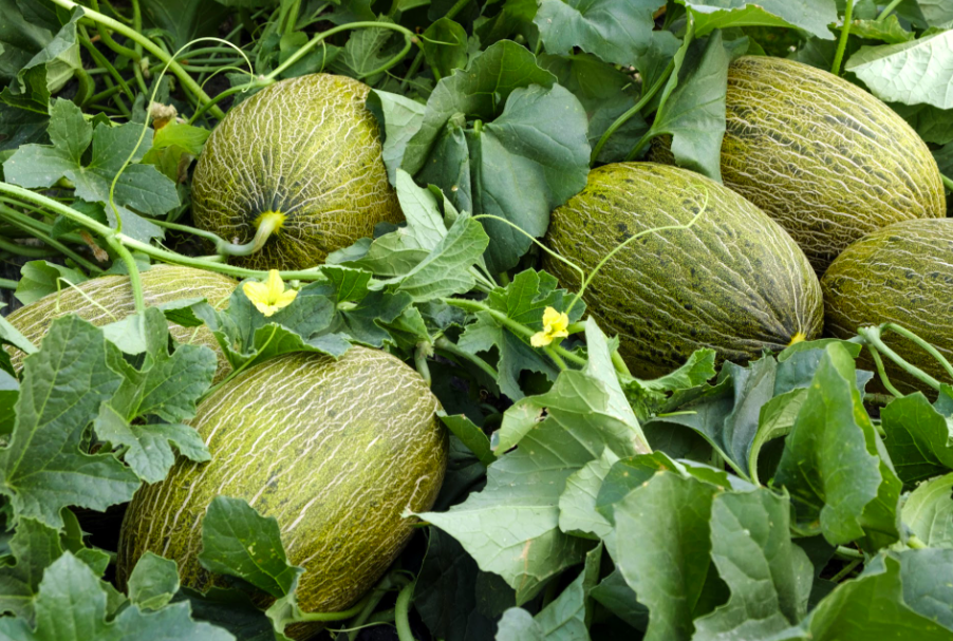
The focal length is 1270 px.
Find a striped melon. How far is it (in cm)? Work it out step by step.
Position in the image: (822, 155)
Endpoints: (725, 98), (942, 217)
Apparent span = sqrt((942 - 725)**2 + (217 - 98)**2) = 247 px
True span ~ 24.4 cm
Distance = focal length * true span / apparent span = 1270 * 24.4 / 247 = 125.5 cm
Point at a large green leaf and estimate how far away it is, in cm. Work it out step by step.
Position in the image: (838, 459)
Endpoints: (827, 345), (851, 540)
Apparent span = sqrt((851 - 827)**2 + (540 - 345)**2) = 196 px
True span ~ 13.1 cm
Distance = focal length * true span / apparent span = 1270 * 13.1 / 196 = 84.9 cm
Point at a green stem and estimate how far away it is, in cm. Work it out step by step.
Position in the image: (632, 111)
Endpoints: (590, 164), (674, 62)
Apparent span = sqrt((674 - 590)**2 + (164 - 62)**2) = 132 px
True span ~ 13.0 cm
Distance = focal length * true span / apparent span = 1270 * 13.0 / 132 = 125.1 cm
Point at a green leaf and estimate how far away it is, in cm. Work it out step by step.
Position in the image: (543, 474)
Endpoints: (488, 569), (604, 337)
Apparent span = sqrt((604 - 488)**2 + (569 - 337)**2) = 259 px
True span ~ 19.4 cm
Distance = focal length * true span / apparent span = 1270 * 19.4 / 259 = 95.1 cm
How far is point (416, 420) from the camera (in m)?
1.01
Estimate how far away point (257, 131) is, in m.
1.21
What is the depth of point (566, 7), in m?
1.21
